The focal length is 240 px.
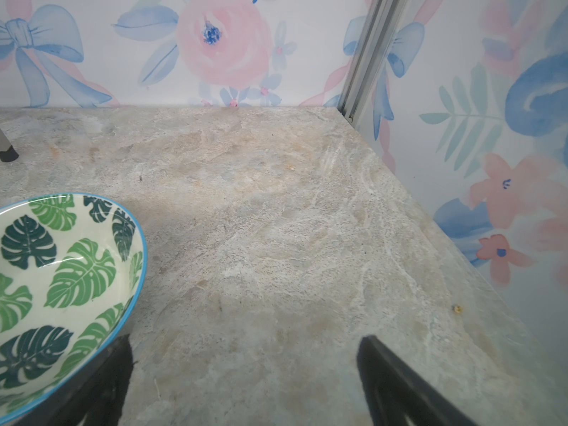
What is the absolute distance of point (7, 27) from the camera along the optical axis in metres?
0.26

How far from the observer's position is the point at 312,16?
0.37m

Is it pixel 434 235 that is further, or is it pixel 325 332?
pixel 434 235

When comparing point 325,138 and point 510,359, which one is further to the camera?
point 325,138

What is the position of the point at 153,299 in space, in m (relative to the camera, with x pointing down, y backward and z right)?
(0.061, -0.165, -0.098)

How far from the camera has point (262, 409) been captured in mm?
142

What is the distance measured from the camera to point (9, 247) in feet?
0.43

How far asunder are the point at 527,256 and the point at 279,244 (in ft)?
0.80

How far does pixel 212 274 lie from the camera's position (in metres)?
0.19

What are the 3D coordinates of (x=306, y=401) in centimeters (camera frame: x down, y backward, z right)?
(10.8, -15.1, 1.2)

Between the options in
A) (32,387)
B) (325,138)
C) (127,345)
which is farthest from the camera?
(325,138)

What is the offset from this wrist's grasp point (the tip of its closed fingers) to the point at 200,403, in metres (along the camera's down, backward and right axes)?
(0.056, -0.043, -0.034)

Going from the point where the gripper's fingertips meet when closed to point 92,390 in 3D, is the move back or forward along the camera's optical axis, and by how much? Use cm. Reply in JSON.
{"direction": "back", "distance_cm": 3.1}

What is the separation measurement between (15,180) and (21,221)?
5.14 inches

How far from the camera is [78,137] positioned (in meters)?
0.27

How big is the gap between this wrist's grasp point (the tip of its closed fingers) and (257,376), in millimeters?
76

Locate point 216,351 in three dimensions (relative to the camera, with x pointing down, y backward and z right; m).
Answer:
(0.087, -0.154, -0.046)

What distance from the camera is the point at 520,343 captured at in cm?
21.1

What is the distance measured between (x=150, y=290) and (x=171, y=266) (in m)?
0.02

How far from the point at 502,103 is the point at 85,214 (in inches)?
15.53

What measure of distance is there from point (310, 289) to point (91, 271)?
169 mm

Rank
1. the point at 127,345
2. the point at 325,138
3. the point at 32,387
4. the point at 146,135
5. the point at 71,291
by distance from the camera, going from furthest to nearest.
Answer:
the point at 325,138
the point at 146,135
the point at 71,291
the point at 32,387
the point at 127,345

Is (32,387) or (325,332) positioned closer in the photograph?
(32,387)

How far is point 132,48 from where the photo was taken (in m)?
0.32

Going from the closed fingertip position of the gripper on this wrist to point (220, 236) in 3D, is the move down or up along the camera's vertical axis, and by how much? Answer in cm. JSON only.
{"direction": "up", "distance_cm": 3.0}

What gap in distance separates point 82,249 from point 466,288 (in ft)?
1.04

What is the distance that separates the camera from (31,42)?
0.893 ft
